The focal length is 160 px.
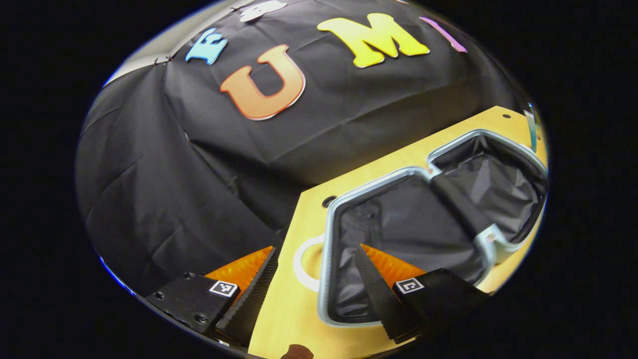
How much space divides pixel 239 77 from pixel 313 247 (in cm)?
69.0

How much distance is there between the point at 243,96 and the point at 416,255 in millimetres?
698

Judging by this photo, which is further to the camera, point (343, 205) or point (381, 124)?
point (381, 124)

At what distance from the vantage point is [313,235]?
0.38 m

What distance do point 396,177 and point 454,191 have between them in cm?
12.9

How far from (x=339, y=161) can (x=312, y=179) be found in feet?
0.42

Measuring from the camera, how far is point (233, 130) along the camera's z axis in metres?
0.52

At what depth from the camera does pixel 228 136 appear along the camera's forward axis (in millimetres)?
526

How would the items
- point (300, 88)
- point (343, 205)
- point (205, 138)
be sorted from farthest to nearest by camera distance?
point (205, 138) > point (300, 88) > point (343, 205)

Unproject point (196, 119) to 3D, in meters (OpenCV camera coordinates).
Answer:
(-0.509, -0.295, 0.472)

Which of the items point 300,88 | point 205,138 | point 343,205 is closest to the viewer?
point 343,205

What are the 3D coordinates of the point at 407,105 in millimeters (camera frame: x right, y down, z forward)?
(296, -285, 409)

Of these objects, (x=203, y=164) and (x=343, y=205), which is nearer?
(x=343, y=205)

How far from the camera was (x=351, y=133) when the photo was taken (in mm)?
488

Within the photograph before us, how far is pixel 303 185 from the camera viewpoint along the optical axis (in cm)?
61.2

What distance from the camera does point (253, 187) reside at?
0.64 meters

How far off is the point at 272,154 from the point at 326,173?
0.694ft

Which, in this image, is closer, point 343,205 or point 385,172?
point 343,205

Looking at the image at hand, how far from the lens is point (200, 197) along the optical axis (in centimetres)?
53.1

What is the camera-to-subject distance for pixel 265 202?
67.7 cm

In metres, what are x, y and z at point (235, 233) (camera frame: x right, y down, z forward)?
(-0.358, 0.253, 0.592)

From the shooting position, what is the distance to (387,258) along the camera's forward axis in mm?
107

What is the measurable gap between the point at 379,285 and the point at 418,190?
254 millimetres
